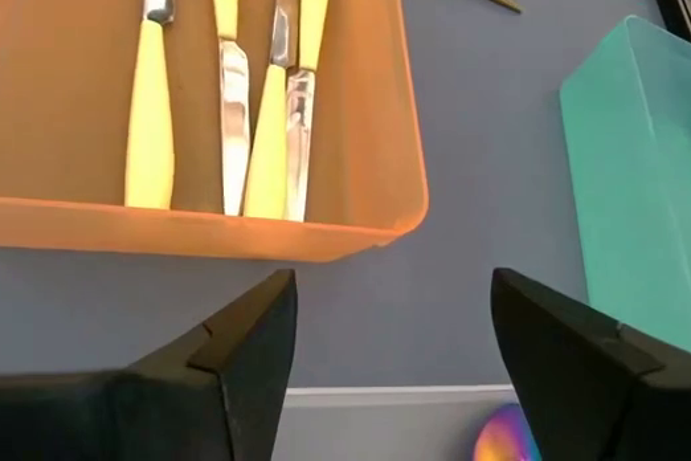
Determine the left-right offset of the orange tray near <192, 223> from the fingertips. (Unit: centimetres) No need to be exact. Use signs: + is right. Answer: -6
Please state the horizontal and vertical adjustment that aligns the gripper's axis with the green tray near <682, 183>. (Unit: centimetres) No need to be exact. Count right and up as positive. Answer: (+27, -4)
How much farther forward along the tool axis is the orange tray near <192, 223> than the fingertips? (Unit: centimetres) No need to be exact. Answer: 4
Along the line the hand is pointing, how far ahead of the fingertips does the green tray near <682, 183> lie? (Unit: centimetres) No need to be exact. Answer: 26
